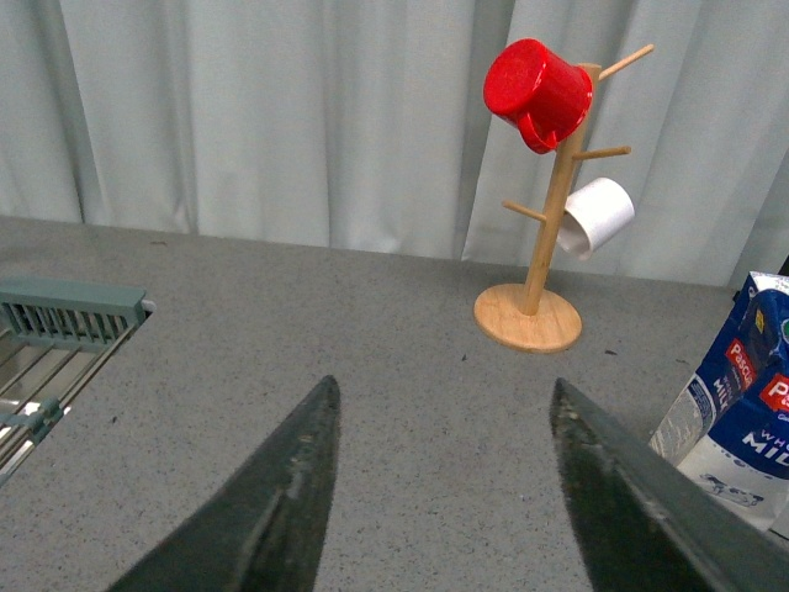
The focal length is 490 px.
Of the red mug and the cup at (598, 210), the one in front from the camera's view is the red mug.
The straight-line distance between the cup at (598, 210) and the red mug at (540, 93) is 17 centimetres.
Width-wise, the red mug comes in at 6 centimetres.
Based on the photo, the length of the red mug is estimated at 9 centimetres.
